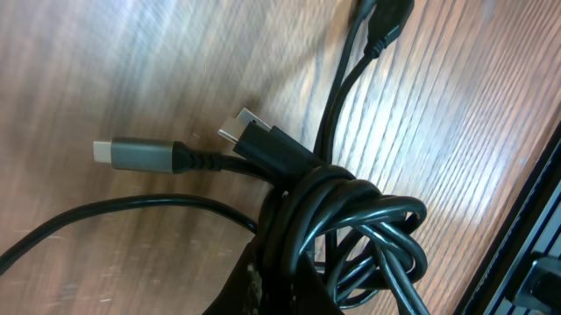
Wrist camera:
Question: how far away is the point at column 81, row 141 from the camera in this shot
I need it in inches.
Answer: approximately 5 in

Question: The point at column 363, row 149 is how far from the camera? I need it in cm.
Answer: approximately 18 cm

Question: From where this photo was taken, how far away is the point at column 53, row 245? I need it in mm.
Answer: approximately 150 mm

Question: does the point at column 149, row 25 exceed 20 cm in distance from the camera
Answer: no

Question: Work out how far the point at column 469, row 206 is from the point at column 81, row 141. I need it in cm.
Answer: approximately 26 cm

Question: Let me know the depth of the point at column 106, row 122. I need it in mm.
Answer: approximately 140 mm

